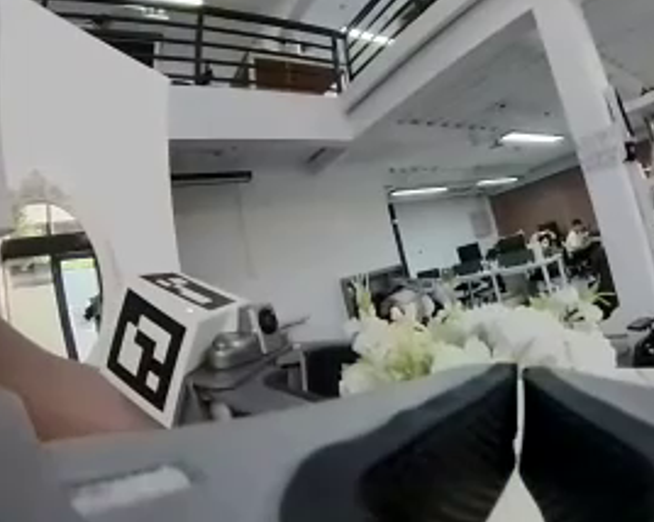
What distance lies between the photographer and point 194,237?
14.115 feet

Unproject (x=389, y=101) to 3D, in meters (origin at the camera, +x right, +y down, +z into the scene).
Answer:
(0.458, -1.363, 3.035)

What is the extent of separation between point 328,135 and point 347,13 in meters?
4.70

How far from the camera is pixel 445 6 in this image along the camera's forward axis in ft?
6.95

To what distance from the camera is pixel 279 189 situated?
4.71 m

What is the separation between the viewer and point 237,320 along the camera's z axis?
0.914ft

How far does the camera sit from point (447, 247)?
213.75 inches

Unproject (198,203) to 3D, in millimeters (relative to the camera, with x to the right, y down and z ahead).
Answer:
(-1415, -583, 4363)

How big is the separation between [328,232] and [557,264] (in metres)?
3.65

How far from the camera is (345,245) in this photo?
491.5 cm

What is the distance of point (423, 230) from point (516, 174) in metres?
1.73

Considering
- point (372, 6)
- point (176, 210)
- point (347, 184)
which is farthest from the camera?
point (347, 184)

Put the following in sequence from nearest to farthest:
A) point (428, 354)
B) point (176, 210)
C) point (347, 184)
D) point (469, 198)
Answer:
point (428, 354), point (176, 210), point (347, 184), point (469, 198)

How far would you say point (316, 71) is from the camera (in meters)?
3.91

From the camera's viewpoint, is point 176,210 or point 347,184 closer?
point 176,210

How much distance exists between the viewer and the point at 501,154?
4744 millimetres

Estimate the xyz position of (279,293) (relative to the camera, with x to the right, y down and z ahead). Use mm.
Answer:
(-533, 367, 4531)

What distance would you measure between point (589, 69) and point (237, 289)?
395.0 cm

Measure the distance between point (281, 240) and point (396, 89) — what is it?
7.650ft

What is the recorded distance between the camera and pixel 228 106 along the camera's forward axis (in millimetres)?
3405

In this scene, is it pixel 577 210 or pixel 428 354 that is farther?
pixel 577 210

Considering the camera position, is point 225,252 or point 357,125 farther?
point 225,252

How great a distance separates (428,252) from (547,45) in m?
3.91
